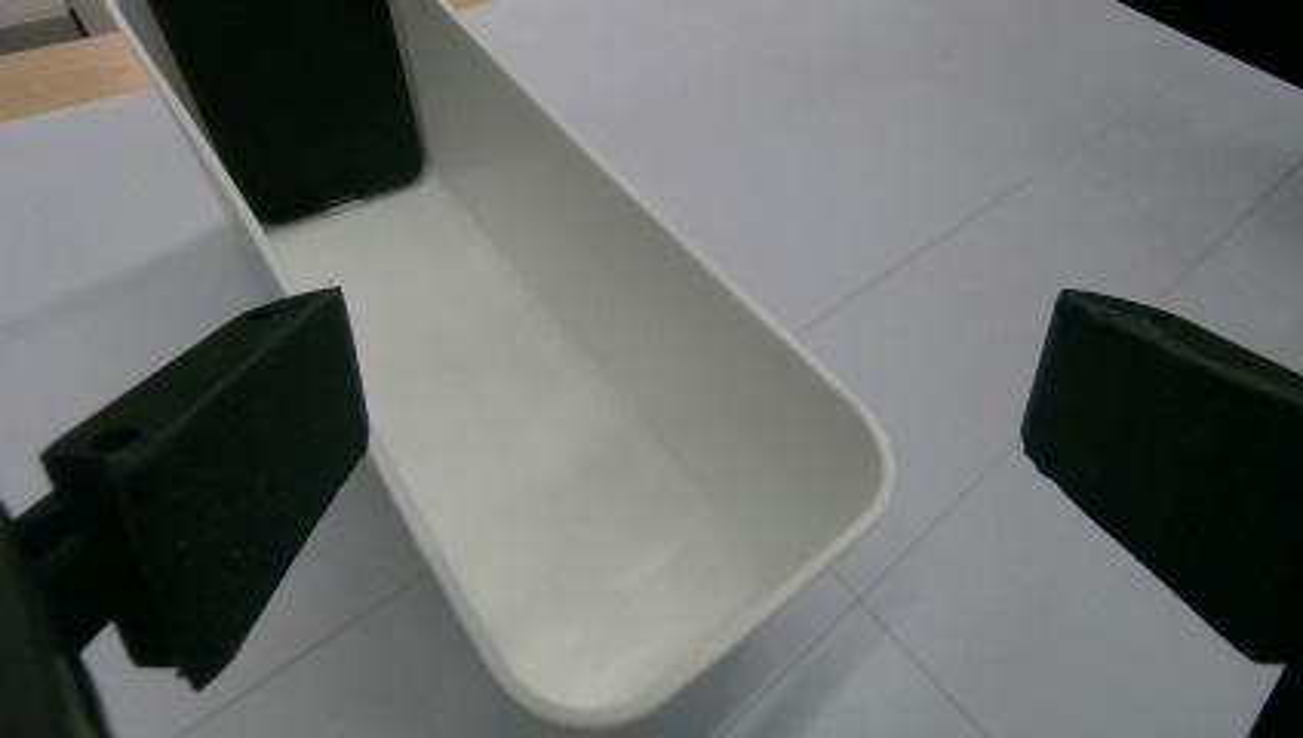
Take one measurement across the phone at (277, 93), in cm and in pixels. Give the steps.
True size ≈ 7.6 cm
Opposite edges: (203, 116), (398, 58)
Size in pixels = √((398 - 203)² + (116 - 58)²) = 203 px
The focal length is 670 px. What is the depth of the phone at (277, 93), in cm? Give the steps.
Distance = focal length × true size / size in pixels = 670 × 7.6 / 203 = 25.1 cm
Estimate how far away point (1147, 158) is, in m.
0.411
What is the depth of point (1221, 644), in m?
0.233
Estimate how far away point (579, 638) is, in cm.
20.4
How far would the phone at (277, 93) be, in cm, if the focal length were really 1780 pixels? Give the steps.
Distance = focal length × true size / size in pixels = 1780 × 7.6 / 203 = 66.6 cm
